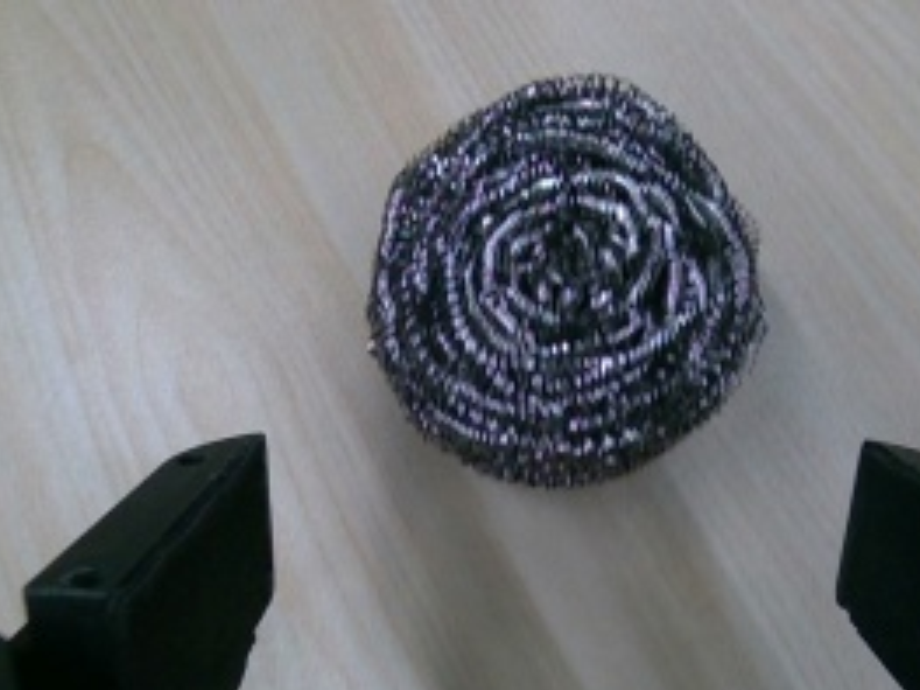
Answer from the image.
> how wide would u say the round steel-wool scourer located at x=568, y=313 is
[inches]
About 2.2 in.
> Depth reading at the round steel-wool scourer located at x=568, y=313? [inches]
About 4.1 in.
